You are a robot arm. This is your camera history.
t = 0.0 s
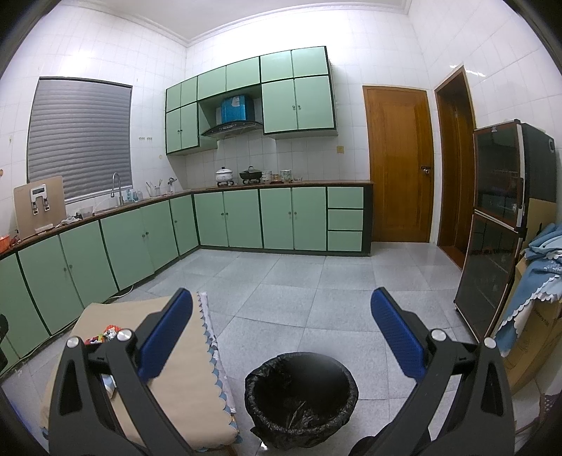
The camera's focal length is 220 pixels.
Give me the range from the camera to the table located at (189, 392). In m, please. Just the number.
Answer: 0.33
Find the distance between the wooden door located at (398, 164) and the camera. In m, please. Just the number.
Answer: 2.25
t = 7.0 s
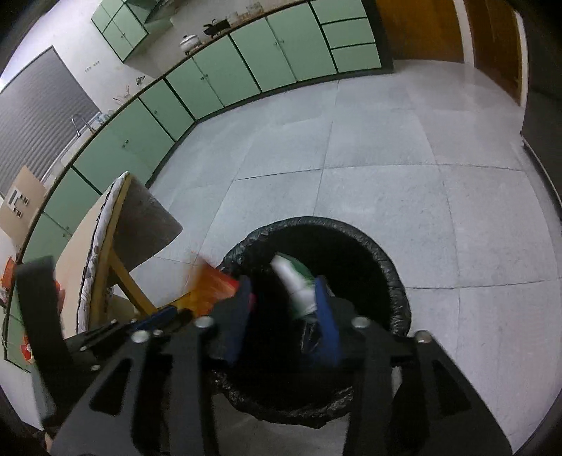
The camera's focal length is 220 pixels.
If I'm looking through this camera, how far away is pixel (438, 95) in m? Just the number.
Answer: 0.87
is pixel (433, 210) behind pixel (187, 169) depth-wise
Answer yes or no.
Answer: no
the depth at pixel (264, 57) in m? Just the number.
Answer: 1.36
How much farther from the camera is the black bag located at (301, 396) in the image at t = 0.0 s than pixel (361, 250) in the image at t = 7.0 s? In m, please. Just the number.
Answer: 0.35
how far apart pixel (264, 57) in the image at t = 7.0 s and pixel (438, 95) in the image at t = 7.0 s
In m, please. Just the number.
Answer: 1.37
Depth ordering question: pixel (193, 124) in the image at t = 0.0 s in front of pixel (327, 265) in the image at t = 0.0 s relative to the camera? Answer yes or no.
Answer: no
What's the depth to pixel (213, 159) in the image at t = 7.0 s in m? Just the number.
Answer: 1.36
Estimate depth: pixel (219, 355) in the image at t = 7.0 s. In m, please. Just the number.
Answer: 0.06
